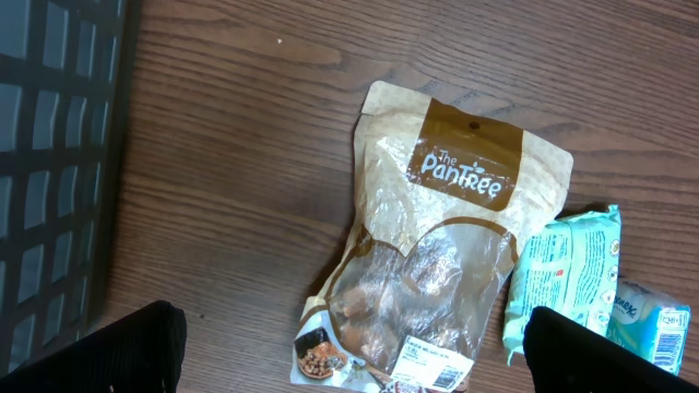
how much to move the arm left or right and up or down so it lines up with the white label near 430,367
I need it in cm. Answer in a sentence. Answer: Before approaching the white label near 430,367, the arm must first move 5.7 centimetres to the right and 14.5 centimetres down.
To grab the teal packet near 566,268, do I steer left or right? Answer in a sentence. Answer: Relative to my fingers, the teal packet near 566,268 is on my right.
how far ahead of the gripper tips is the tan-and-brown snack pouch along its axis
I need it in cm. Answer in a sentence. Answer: Counting only the direction the gripper points, the tan-and-brown snack pouch is ahead of the jaw tips by 14.3 centimetres.
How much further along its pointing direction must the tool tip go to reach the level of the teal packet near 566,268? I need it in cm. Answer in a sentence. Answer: Along the tool axis, the teal packet near 566,268 sits beyond the tool tip by 13.5 centimetres.
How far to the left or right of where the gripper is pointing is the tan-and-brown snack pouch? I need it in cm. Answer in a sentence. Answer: The arm's lateral step to align the jaws with the tan-and-brown snack pouch is 7.4 centimetres to the right.
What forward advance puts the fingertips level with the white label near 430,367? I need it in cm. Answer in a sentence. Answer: Projected onto the approach axis, the distance from the fingertips to the white label near 430,367 comes to 10.0 centimetres.
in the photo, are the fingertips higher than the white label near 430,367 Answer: Yes.
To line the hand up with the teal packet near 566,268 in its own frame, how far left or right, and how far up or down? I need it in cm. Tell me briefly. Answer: You'd move 15.6 centimetres to the right and 8.5 centimetres down.
